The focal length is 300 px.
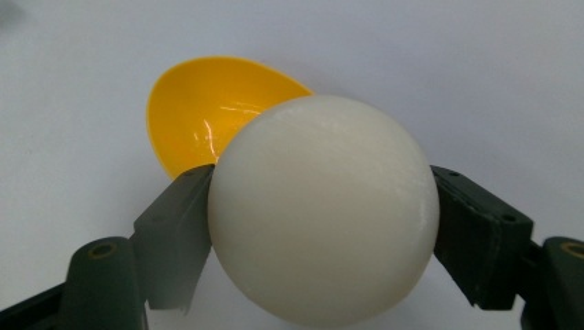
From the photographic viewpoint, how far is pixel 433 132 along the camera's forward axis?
0.19 m

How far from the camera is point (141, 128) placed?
0.722 feet

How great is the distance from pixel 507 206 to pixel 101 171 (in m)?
0.24

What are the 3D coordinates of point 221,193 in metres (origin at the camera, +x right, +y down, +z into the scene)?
(-0.019, 0.008, 0.083)

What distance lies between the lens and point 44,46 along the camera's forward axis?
0.26 metres

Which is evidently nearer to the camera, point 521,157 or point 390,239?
point 390,239

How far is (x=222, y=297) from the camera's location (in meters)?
0.18

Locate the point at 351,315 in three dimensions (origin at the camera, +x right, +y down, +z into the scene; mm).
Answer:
(15, 39, 76)

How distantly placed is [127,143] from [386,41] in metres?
0.20

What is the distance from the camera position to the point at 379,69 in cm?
20.6

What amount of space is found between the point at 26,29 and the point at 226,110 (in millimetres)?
232

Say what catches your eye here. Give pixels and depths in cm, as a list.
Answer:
- ball (324,217): 7.5 cm
- bowl (200,109): 17.0 cm

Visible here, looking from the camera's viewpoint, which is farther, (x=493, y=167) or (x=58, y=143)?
(x=58, y=143)

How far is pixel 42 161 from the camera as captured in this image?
0.23 meters

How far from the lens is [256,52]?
0.731ft

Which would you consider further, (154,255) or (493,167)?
(493,167)

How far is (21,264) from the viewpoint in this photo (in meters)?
0.20

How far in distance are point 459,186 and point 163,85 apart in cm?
14.8
